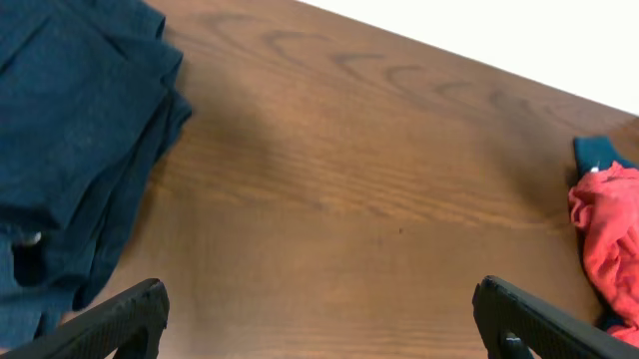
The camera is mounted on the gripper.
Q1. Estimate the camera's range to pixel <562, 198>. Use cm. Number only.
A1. 60.4

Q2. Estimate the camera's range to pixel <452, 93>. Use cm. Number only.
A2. 58.4

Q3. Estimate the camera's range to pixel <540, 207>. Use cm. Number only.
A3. 56.9

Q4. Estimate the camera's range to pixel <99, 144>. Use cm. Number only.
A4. 25.0

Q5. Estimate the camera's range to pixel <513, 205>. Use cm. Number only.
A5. 54.3

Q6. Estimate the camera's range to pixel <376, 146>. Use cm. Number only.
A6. 47.4

